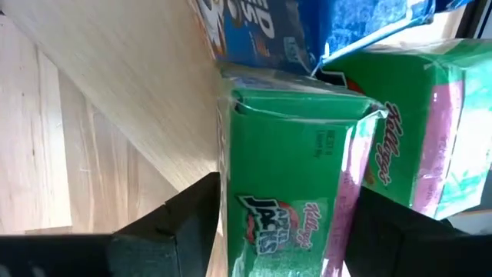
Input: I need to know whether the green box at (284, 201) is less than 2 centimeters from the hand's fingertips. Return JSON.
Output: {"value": false}
